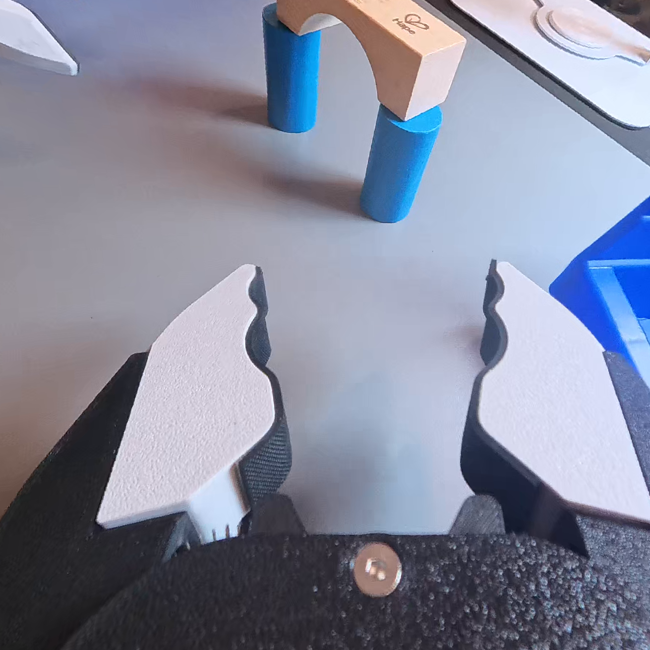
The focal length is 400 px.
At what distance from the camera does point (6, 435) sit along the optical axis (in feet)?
0.541

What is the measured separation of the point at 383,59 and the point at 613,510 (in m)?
0.170

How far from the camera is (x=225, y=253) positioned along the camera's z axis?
20.4cm

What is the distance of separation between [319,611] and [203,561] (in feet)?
0.053

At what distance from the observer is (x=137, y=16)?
27.9cm

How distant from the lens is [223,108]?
247mm

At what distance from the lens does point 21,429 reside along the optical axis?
0.545ft

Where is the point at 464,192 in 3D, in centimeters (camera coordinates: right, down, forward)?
(8.9, -8.4, 23.4)

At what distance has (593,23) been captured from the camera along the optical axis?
32.8 centimetres

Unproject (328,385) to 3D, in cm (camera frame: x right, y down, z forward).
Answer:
(0.4, 2.5, 17.9)

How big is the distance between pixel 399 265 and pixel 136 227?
13.2 centimetres

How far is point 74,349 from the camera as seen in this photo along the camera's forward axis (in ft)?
0.588

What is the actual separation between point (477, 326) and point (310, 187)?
0.121 meters

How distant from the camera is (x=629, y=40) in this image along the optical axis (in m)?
0.324

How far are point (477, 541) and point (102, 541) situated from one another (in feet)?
0.171

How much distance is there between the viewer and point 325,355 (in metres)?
0.185

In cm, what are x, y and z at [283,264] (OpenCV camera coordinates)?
(-1.9, -3.2, 20.4)
